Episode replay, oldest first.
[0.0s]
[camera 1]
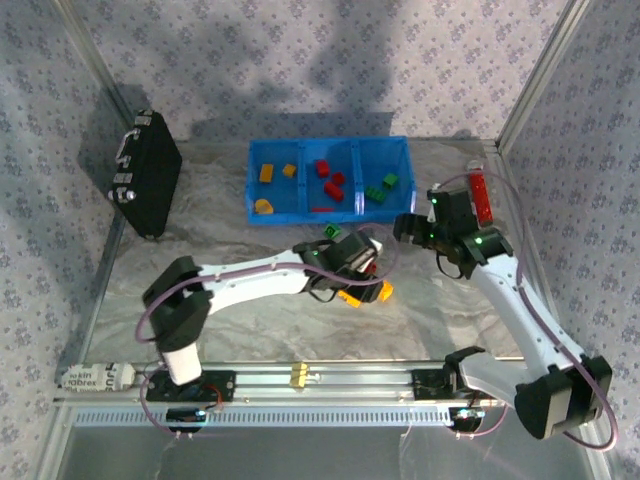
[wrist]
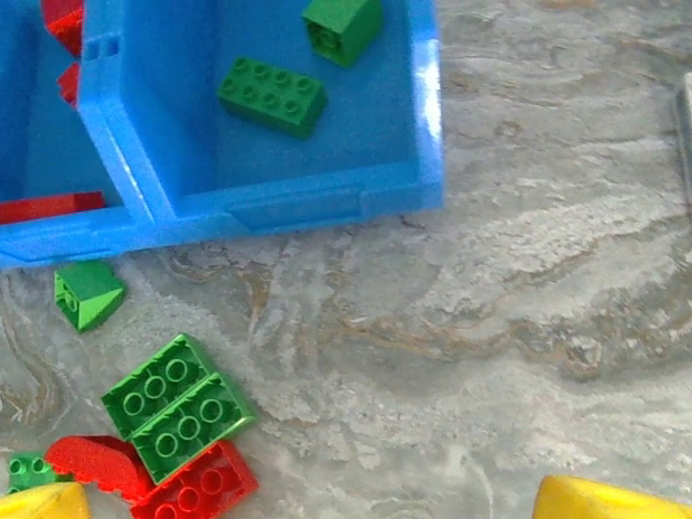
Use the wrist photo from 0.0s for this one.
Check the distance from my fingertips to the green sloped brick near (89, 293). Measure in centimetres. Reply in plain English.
I'd put it at 26.0 centimetres.

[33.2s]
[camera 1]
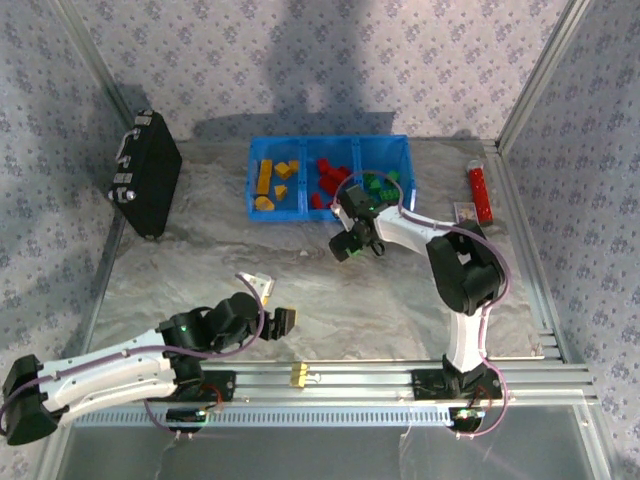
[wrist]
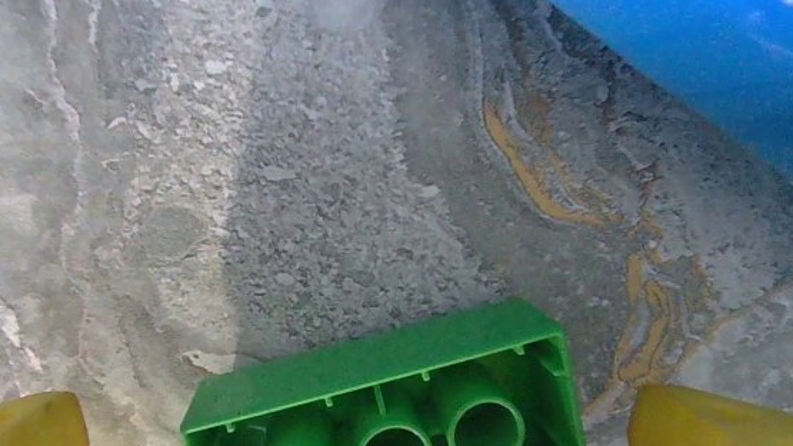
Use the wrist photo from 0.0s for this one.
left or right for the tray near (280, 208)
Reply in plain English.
The answer is left.

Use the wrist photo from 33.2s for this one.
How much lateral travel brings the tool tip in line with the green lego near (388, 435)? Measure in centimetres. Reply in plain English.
It comes to 0.5 centimetres to the right.

